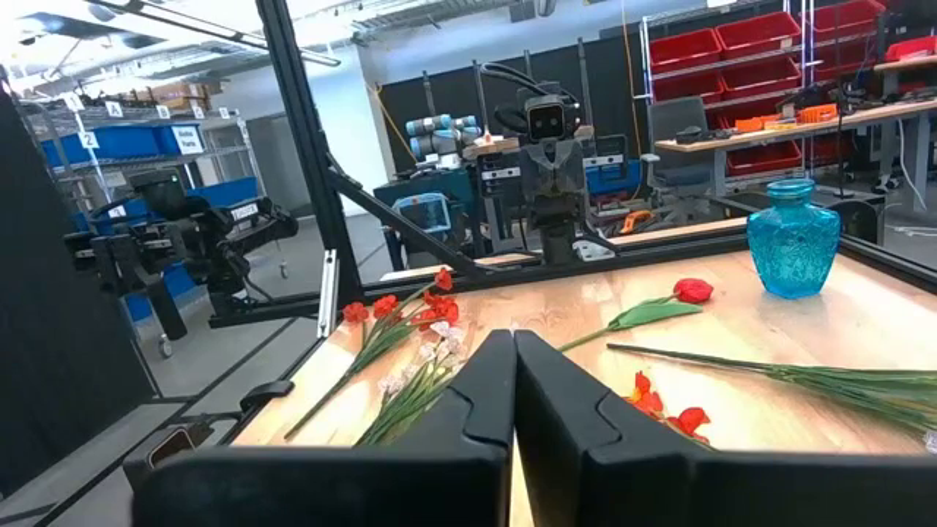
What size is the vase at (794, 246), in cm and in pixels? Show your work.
True size ≈ 13.4 cm
Endpoints: (794, 177), (794, 297)
Apparent size = 297 - 177 = 120 px
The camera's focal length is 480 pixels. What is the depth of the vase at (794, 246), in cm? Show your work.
Depth = focal length × true size / apparent size = 480 × 13.4 / 120 = 53.6 cm
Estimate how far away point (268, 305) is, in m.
0.873
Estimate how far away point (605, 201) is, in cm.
413.8
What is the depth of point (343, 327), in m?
0.739
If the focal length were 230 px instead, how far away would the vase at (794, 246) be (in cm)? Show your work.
Depth = focal length × true size / apparent size = 230 × 13.4 / 120 = 25.7 cm
